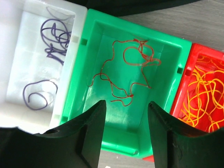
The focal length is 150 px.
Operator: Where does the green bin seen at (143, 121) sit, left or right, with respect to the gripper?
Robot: right
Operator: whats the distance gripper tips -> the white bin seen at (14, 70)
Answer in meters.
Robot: roughly 0.196 m
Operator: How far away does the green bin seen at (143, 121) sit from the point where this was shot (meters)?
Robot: roughly 0.242 m
